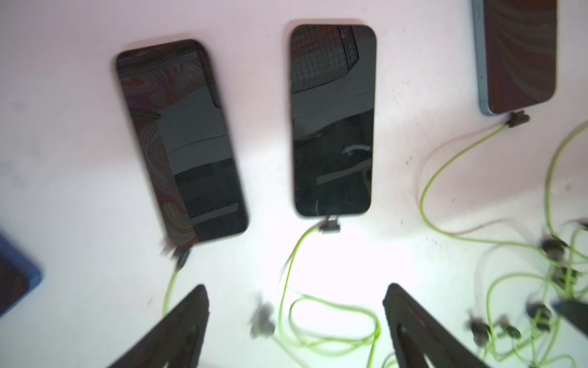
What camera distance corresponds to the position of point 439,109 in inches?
7.37

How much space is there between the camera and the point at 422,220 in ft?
0.661

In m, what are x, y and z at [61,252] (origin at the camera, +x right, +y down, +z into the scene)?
(-0.196, 0.057, 0.172)

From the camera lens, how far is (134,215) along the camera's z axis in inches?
6.83

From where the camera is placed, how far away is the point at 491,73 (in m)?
0.180

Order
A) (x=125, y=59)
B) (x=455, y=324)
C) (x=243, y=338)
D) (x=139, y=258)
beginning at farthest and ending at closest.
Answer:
(x=455, y=324)
(x=243, y=338)
(x=139, y=258)
(x=125, y=59)

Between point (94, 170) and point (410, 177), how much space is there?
0.272 metres

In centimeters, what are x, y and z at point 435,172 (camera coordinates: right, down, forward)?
(13.3, -0.8, 19.6)

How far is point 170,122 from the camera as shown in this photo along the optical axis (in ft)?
0.526

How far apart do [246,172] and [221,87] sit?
67 millimetres

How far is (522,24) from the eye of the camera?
176 millimetres

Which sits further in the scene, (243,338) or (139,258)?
(243,338)

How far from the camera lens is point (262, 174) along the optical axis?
0.589 feet

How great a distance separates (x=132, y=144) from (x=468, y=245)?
0.325 meters

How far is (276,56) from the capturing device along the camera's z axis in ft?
0.547

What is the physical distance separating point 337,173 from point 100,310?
0.784 feet

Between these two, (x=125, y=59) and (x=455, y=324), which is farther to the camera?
(x=455, y=324)
